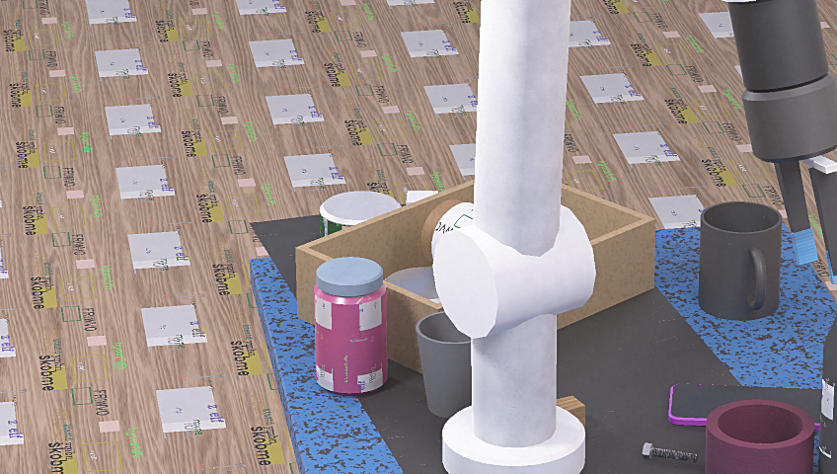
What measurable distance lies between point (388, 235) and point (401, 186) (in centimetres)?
266.8

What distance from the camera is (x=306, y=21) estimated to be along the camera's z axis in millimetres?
6724

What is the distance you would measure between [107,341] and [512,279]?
103.10 inches

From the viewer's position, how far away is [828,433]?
2.83 meters

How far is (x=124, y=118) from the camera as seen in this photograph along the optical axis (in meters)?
6.24

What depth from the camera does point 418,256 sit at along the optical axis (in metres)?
3.29

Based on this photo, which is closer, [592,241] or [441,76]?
[592,241]

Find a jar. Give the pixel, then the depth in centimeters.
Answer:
(350, 326), 301.0 centimeters

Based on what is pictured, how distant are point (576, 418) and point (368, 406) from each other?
0.21m

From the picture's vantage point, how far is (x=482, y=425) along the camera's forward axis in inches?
113.28

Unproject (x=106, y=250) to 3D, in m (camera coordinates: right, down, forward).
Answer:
(-0.543, 0.023, 5.667)

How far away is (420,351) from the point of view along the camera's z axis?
298.8 centimetres

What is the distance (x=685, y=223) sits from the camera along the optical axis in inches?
226.28

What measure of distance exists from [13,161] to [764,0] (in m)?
3.78

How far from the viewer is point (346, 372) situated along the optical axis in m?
3.03

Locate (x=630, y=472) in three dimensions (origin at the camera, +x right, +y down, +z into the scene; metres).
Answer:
(0.189, 0.210, 2.901)

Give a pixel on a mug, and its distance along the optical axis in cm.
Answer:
(739,261), 316.3 cm

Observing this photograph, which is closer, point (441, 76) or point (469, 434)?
point (469, 434)

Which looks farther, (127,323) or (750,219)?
(127,323)
